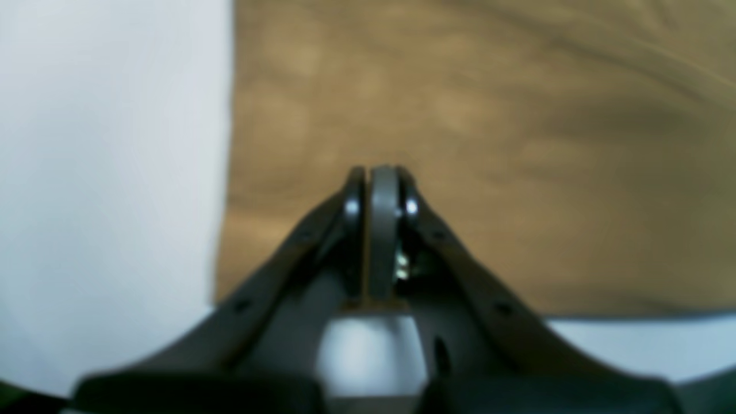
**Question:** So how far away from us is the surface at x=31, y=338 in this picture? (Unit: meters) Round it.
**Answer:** 0.13

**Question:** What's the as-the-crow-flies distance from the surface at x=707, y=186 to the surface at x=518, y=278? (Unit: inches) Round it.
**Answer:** 3

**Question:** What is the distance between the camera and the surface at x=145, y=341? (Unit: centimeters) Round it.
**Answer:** 14

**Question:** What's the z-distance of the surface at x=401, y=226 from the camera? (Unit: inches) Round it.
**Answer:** 4

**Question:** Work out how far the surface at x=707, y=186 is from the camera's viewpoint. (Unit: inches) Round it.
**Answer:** 5

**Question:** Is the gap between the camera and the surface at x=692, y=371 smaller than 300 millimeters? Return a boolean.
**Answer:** True

